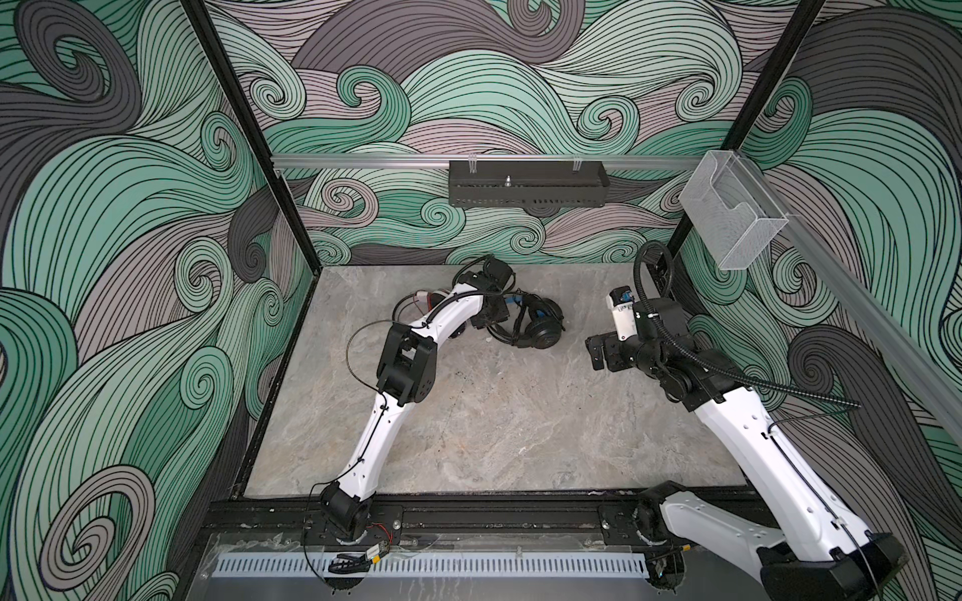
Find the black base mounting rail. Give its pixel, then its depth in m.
(493, 528), 0.761 m
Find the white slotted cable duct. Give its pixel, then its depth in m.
(225, 565), 0.706 m
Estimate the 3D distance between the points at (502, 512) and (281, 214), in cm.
99.5
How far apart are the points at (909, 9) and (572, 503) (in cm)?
103.9
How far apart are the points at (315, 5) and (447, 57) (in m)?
0.282
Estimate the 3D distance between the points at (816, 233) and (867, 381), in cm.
29.0
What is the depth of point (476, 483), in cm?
80.9
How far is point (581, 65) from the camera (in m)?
0.832
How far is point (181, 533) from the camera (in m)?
0.694
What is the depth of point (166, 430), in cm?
67.4
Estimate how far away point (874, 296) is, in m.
0.622
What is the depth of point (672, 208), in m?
1.125
